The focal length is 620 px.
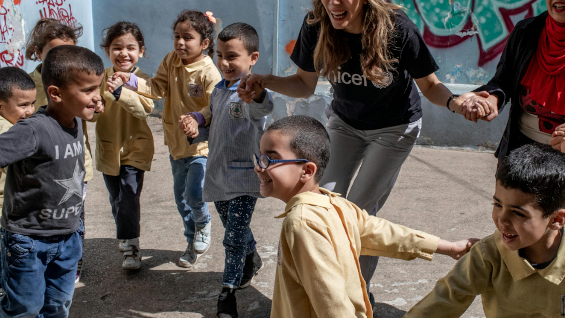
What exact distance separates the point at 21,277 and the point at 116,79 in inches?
54.7

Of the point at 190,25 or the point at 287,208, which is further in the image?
the point at 190,25

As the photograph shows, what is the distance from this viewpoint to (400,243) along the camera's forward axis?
2.18 metres

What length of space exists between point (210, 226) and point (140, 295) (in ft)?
3.20

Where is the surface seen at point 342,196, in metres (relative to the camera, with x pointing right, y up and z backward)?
(0.28, -0.18, -2.92)

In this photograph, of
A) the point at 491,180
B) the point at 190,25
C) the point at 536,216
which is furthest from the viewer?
the point at 491,180

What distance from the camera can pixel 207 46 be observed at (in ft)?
13.2

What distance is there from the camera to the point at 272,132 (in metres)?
2.26

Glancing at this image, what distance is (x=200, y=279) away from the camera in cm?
373

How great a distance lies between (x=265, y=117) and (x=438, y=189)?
261 cm

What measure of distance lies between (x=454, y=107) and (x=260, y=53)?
5.05 m

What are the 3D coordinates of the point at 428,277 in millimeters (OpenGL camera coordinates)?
(865, -702, -3634)

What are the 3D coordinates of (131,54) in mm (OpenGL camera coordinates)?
(-948, 656, -3950)

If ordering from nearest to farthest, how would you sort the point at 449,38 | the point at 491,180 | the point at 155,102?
1. the point at 491,180
2. the point at 449,38
3. the point at 155,102

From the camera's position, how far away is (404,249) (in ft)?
7.14

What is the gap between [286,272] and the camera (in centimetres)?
203

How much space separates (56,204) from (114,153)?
3.75 ft

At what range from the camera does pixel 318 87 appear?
7252 millimetres

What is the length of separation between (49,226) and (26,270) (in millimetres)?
192

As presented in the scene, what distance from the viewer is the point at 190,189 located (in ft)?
12.6

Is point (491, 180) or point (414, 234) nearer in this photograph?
point (414, 234)

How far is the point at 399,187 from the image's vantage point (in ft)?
18.2

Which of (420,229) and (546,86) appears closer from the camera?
(546,86)
